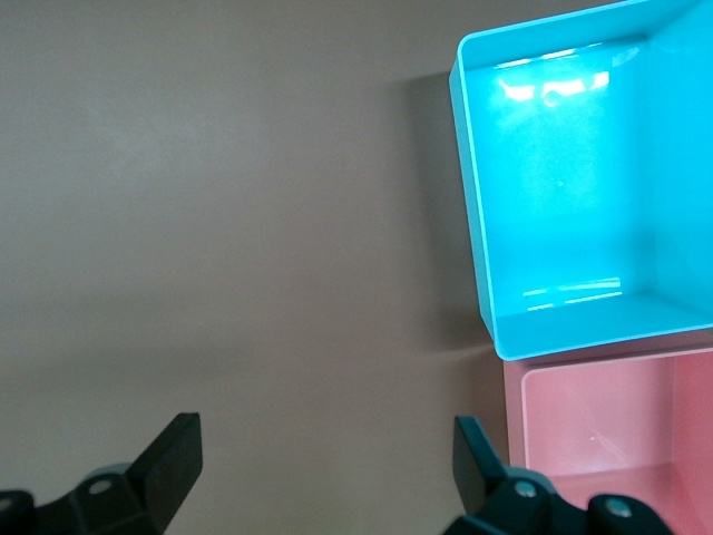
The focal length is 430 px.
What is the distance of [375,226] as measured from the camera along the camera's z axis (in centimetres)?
51.9

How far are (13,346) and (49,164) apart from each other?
0.245 meters

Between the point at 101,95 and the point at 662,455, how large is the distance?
846 mm

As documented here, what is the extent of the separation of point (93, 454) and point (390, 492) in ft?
1.365

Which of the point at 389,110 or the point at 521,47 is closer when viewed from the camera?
the point at 521,47

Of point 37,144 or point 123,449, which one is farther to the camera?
point 123,449

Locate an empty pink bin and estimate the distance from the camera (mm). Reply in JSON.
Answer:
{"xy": [591, 436], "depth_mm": 577}

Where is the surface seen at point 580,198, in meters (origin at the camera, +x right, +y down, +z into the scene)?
(0.264, -0.084, 0.510)

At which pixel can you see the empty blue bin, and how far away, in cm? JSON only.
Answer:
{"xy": [474, 201], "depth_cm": 44.3}

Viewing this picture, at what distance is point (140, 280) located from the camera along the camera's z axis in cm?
53.7

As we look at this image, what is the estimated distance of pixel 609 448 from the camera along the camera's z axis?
22.86 inches

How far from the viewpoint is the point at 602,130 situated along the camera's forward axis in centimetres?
49.2

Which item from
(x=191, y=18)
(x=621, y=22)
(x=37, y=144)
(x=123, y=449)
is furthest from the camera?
(x=123, y=449)

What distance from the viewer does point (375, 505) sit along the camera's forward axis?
60.4cm

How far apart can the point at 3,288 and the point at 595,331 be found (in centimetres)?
71.0

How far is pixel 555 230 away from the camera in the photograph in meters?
0.519

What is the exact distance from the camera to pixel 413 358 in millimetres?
555

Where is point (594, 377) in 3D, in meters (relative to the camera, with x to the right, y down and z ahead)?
(0.307, 0.141, 0.558)

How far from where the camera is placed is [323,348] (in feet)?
1.813
